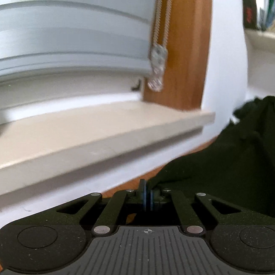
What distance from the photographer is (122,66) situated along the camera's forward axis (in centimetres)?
25.5

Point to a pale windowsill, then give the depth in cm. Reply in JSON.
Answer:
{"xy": [81, 137], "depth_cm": 15.8}

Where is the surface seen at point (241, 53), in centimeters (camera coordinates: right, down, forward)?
(41.0, -34.9, 47.2)

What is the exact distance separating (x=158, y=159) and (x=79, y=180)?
163 mm

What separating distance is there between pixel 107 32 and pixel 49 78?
0.383ft

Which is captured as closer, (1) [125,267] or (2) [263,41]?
(1) [125,267]

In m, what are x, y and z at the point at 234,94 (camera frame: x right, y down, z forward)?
(0.381, -0.178, 0.528)

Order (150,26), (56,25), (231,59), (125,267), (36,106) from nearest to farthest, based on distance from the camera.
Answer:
(125,267) → (56,25) → (36,106) → (150,26) → (231,59)

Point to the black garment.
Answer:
(240, 169)

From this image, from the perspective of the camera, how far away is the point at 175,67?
273 mm

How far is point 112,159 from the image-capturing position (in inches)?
9.17

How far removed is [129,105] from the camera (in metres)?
0.299

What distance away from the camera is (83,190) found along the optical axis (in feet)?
0.698

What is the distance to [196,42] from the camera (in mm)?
245

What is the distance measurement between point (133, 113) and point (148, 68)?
106 mm

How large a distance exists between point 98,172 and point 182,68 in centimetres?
23.1

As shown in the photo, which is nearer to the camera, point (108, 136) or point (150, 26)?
point (108, 136)

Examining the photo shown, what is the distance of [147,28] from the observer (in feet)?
0.847

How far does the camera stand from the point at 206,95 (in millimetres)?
364
